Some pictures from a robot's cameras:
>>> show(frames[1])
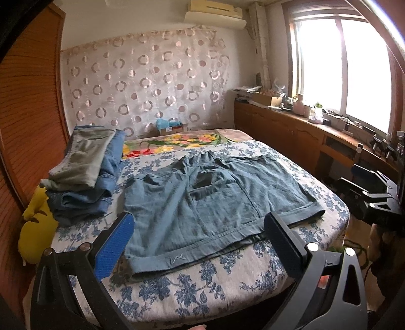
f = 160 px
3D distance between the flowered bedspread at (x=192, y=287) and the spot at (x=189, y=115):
213 cm
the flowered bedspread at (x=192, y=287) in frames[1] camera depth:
17 cm
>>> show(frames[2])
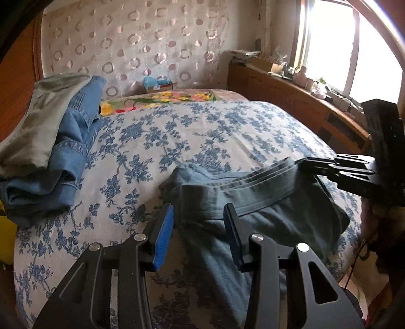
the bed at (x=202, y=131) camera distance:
29 cm
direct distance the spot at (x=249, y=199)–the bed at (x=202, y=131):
17 cm
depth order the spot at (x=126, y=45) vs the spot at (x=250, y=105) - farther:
The spot at (x=126, y=45)
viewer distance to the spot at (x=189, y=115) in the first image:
209 cm
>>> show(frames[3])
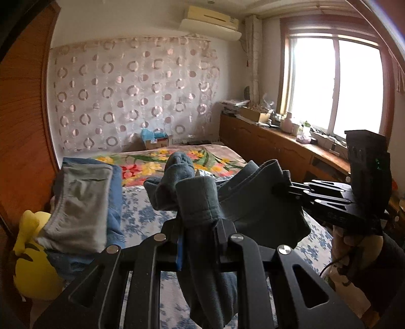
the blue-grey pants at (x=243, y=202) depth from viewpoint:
18 cm
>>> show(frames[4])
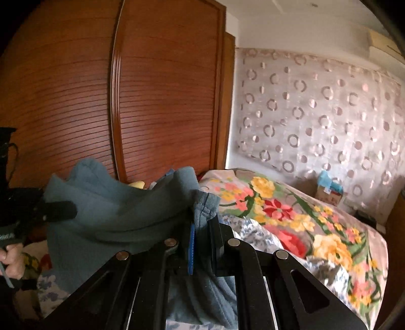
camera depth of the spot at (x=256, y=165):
197 cm
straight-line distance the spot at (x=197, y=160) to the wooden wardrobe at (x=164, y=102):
48 cm
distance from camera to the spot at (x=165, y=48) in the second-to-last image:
150 cm
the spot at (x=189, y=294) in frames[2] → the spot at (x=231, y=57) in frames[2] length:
238 cm
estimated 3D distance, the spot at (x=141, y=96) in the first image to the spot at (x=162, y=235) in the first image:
198 cm
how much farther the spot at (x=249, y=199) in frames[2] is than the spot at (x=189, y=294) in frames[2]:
5 cm
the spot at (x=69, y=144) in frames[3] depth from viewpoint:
150 cm
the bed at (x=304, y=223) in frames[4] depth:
72 cm
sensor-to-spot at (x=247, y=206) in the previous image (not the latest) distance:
18 cm
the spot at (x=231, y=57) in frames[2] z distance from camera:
173 cm
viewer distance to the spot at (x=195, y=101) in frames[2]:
110 cm
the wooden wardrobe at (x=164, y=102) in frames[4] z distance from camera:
78 cm
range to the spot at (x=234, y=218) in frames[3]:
17 cm
